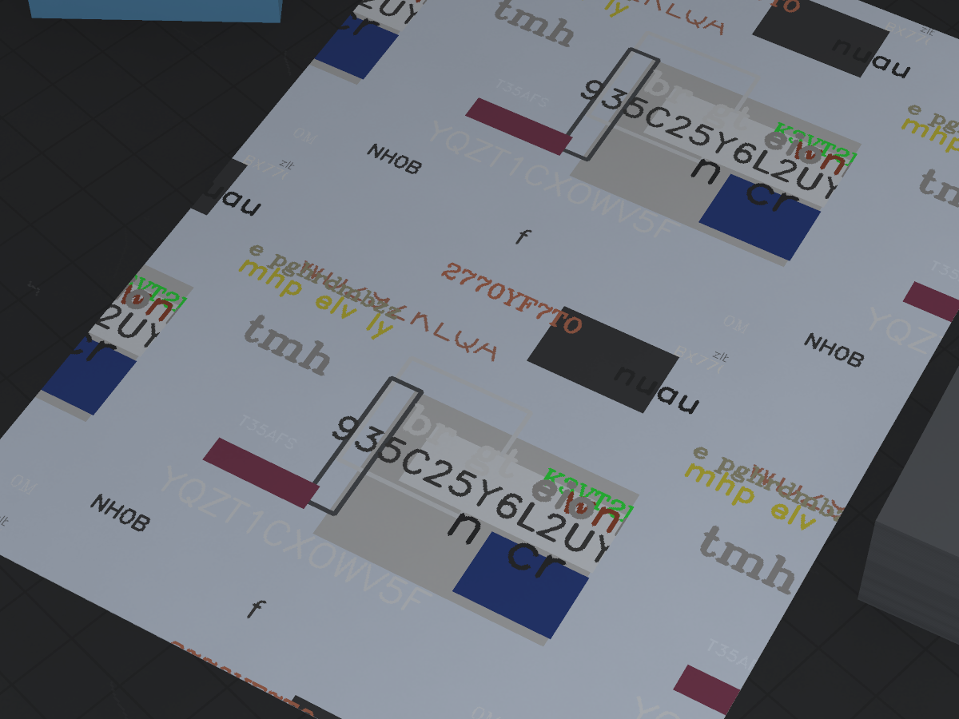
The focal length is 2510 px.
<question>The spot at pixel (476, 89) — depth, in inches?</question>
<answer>30.0 in from the camera.</answer>
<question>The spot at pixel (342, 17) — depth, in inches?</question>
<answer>30.7 in from the camera.</answer>
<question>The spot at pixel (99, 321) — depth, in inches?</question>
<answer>27.9 in from the camera.</answer>
